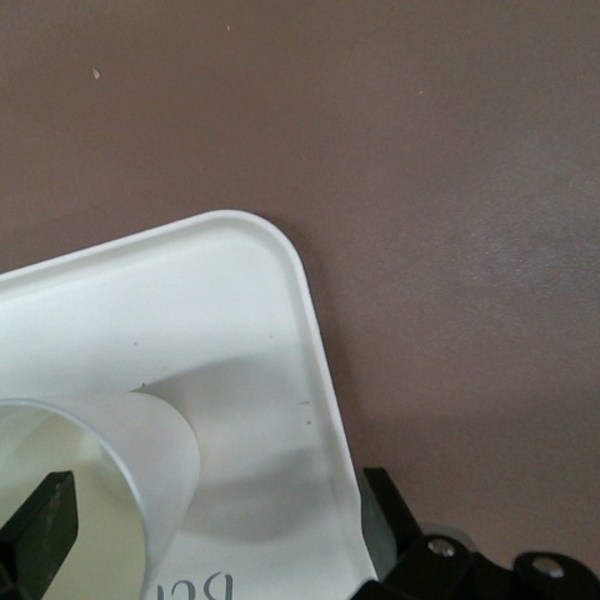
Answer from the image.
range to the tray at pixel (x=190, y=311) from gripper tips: 0.074 m
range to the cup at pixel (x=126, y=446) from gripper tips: 0.038 m
